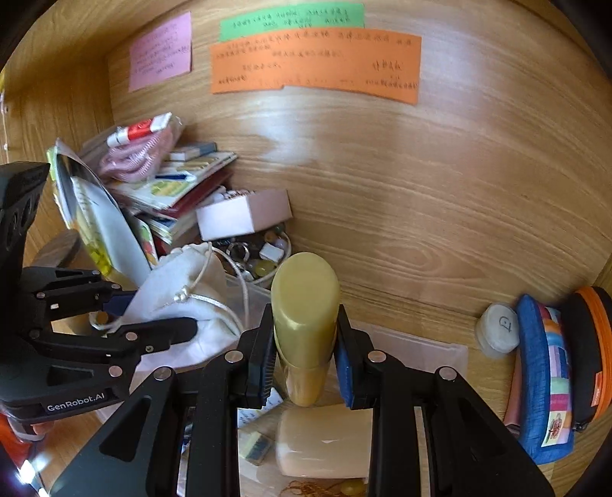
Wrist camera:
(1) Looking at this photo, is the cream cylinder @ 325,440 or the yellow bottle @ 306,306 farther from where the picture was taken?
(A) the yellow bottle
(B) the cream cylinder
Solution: B
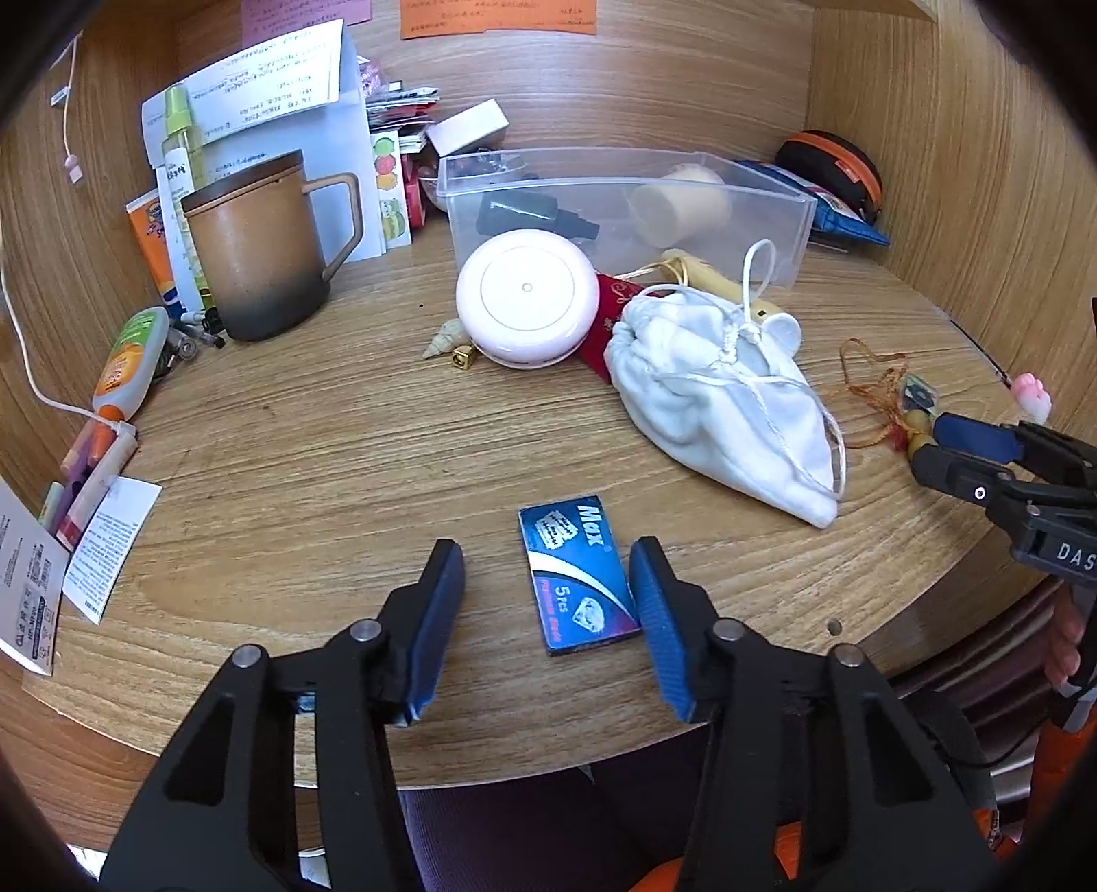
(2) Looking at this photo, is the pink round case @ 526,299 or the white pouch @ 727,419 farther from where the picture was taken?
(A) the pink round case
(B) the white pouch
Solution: A
